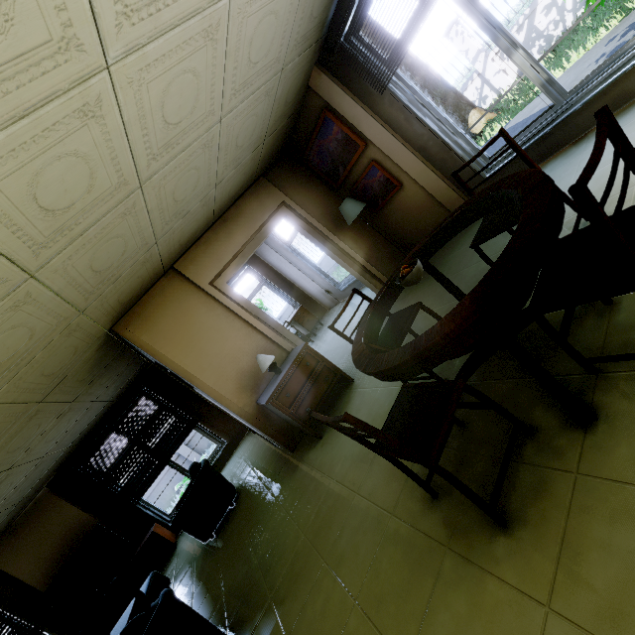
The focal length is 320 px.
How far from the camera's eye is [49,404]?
12.5 ft

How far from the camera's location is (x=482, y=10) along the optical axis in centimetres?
287

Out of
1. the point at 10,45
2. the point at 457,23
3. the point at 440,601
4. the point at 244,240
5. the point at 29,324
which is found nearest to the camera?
the point at 10,45

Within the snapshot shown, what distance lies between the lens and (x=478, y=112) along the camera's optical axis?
8.52 metres

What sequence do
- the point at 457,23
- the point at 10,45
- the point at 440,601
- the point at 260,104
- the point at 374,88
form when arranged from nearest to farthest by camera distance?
the point at 10,45 < the point at 440,601 < the point at 260,104 < the point at 374,88 < the point at 457,23

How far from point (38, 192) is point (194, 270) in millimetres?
2596

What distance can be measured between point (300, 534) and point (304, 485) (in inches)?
22.3

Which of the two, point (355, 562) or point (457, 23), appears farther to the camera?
point (457, 23)

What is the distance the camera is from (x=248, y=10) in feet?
7.38

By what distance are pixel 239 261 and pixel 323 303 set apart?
474 centimetres

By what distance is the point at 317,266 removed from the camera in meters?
7.84

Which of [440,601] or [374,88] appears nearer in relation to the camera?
[440,601]

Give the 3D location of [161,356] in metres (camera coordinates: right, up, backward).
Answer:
(-1.96, -0.49, -3.99)

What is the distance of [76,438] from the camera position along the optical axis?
236 inches

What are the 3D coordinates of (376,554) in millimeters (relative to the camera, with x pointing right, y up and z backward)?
(361, -1447, -1941)

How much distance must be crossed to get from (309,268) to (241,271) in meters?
2.00

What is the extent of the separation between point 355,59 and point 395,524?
464 cm

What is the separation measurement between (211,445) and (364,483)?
12.3 meters

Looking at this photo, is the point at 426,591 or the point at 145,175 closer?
the point at 426,591

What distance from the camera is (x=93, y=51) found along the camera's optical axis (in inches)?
59.1

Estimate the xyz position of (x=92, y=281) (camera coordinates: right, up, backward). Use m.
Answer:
(-2.01, 0.32, -2.84)

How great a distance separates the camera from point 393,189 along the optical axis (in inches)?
189

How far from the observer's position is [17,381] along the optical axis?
285 centimetres
